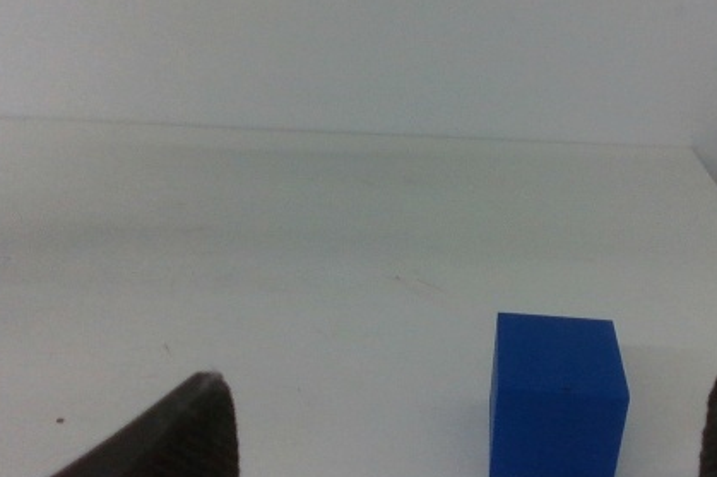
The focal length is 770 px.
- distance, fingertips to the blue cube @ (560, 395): 6.9 in
